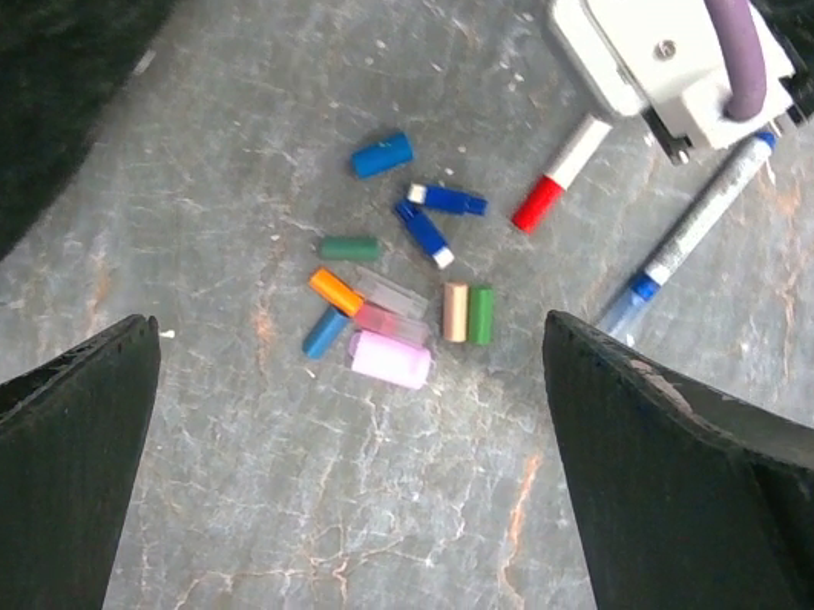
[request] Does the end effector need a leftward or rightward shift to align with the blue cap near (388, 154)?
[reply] right
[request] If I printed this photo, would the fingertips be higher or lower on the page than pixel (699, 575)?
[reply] higher
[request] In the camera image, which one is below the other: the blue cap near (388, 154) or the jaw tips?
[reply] the jaw tips
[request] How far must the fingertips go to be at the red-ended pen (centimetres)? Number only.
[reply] 23.6
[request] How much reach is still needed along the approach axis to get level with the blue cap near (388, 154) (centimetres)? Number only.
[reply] 17.7
